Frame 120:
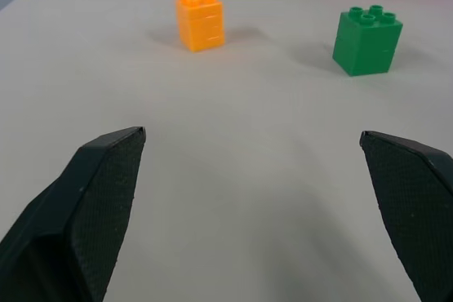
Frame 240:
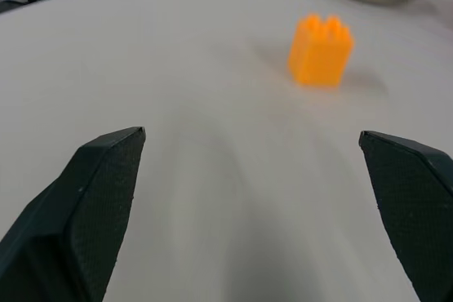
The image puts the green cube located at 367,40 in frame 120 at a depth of 22cm.
